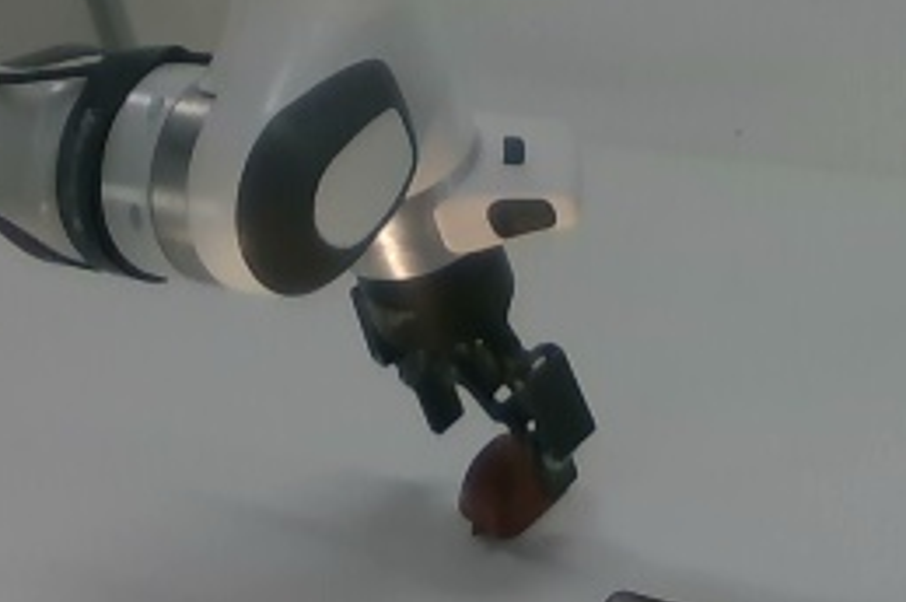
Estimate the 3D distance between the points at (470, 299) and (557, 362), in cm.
5.5
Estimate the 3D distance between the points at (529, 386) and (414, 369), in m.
0.098
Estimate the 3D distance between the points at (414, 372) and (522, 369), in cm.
9.7
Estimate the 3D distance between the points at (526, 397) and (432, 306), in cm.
6.7
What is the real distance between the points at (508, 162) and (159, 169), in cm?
18.5
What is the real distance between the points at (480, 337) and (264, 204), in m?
0.204
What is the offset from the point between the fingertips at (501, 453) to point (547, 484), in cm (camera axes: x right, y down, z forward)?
2.7, 1.3, -4.3
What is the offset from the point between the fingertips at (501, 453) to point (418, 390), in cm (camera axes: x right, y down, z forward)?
-4.6, -3.4, -0.1
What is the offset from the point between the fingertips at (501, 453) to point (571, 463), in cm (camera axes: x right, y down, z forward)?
4.0, 0.2, -4.5
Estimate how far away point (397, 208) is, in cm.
99.1
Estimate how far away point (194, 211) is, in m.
0.889
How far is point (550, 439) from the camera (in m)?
1.074
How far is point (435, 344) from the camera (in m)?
1.056
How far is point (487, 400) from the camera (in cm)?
108.7
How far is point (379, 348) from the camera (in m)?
1.154
